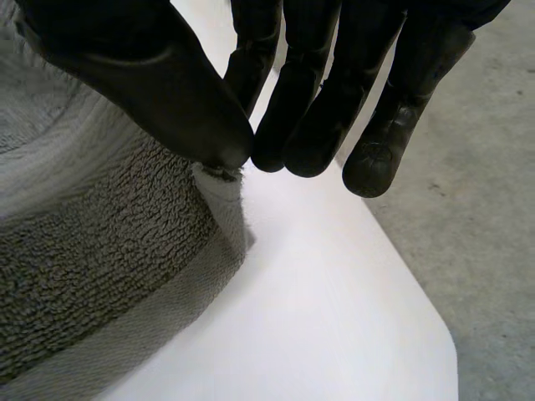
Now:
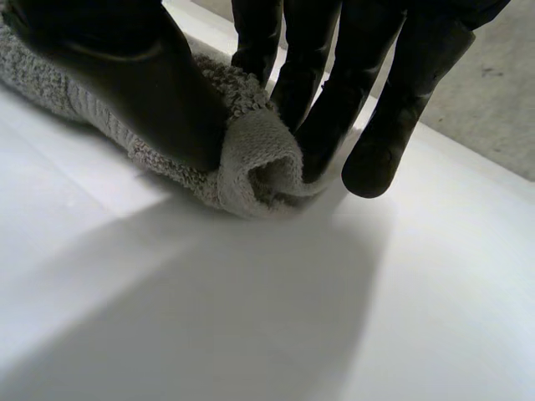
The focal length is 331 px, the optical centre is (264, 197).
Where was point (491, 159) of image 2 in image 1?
[404, 259]
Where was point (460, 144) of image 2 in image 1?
[385, 237]
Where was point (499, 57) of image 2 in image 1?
[448, 180]
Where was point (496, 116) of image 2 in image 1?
[423, 227]
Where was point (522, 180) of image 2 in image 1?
[418, 289]
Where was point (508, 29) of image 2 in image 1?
[464, 161]
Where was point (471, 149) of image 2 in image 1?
[392, 243]
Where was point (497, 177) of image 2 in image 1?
[396, 285]
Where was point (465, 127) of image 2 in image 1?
[396, 223]
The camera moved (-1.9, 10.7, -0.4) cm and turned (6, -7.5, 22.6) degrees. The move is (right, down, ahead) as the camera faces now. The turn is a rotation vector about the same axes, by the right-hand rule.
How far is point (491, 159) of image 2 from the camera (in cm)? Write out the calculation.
In image 1: (404, 259)
Lens distortion: small
With the camera's turn undone = (404, 259) rotated by (-6, 7.5, -22.6) degrees = (482, 227)
Disparity in y = 227 - 159 = 68 px
Pixels from centre = 227 - 197 = 30 px
Depth = (focal length × move down - pixels from centre × move ahead) / disparity = (331 × 10.7 - 30 × (-0.4)) / 68 = (3541.7 - (-12)) / 68 = 3553.7 / 68 = 52.3 cm
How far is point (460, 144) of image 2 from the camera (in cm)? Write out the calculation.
In image 1: (385, 237)
Lens distortion: small
With the camera's turn undone = (385, 237) rotated by (-6, 7.5, -22.6) degrees = (451, 213)
Disparity in y = 213 - 144 = 69 px
Pixels from centre = 213 - 197 = 16 px
Depth = (focal length × move down - pixels from centre × move ahead) / disparity = (331 × 10.7 - 16 × (-0.4)) / 69 = (3541.7 - (-6.4)) / 69 = 3548.1 / 69 = 51.4 cm
